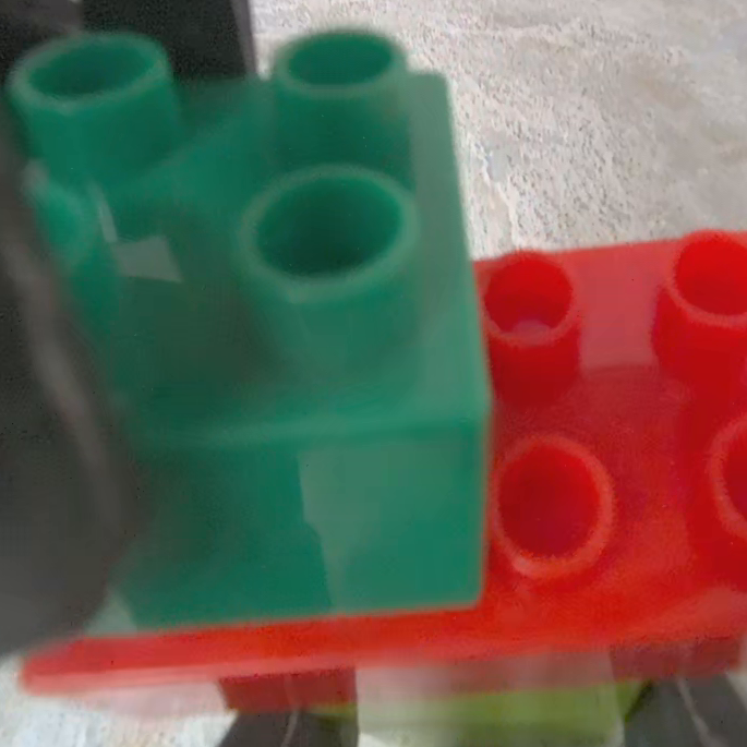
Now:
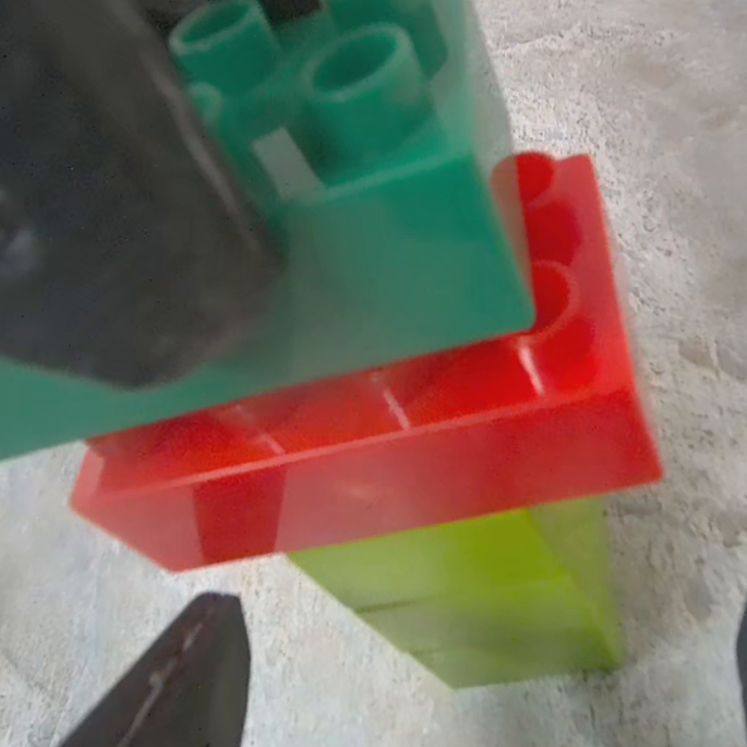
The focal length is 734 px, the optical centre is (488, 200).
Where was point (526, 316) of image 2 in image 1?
moved
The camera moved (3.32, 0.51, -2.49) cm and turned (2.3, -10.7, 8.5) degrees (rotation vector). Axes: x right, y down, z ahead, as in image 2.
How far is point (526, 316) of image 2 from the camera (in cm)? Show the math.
In image 1: it moved, so can't triangulate
Estimated depth ≈ 6.4 cm
